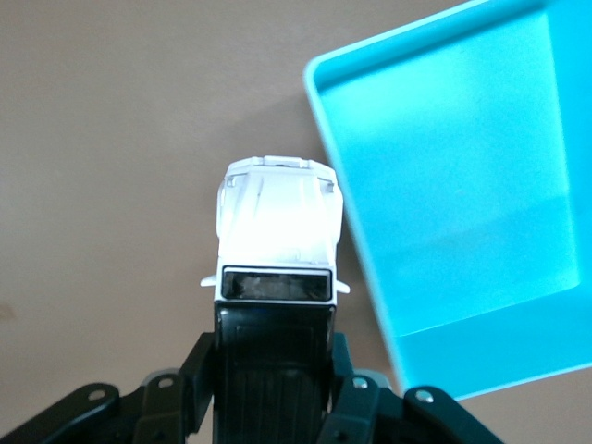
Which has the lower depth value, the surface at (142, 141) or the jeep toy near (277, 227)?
The jeep toy near (277, 227).
